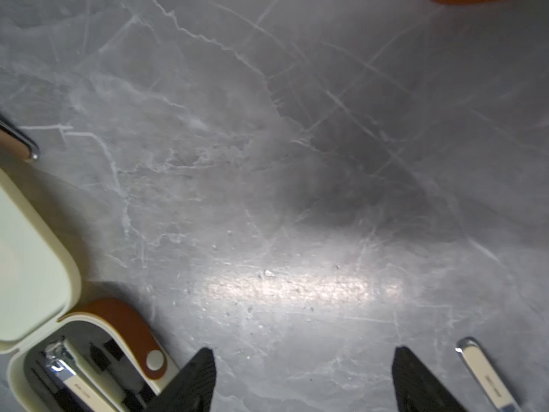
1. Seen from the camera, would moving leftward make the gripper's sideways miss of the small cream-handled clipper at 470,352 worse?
yes
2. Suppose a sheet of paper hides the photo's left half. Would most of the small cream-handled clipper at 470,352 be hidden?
no
